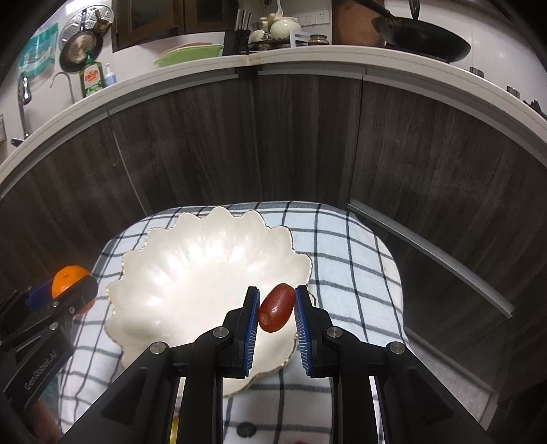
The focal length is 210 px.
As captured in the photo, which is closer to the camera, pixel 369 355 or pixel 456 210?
pixel 369 355

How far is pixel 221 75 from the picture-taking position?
1.543 ft

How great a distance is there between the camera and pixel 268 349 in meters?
0.222

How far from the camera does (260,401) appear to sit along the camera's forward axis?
188mm

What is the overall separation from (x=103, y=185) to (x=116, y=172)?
0.049 m

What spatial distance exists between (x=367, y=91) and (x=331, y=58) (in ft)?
0.349

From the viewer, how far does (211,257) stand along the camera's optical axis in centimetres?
33.8

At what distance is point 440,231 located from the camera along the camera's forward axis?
1.200ft

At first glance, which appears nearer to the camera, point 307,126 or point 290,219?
point 290,219

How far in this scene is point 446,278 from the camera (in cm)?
39.1

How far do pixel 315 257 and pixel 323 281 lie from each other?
4.7cm

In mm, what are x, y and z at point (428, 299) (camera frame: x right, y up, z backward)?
(429, -179, -462)

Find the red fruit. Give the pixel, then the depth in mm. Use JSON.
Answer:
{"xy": [276, 311], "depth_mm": 107}

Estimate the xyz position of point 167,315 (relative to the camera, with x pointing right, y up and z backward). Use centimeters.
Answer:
(-16.0, -11.7, -26.4)

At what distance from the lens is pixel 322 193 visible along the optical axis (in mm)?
599

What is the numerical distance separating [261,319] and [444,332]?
68.4 cm

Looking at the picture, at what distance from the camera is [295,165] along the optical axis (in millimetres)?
619
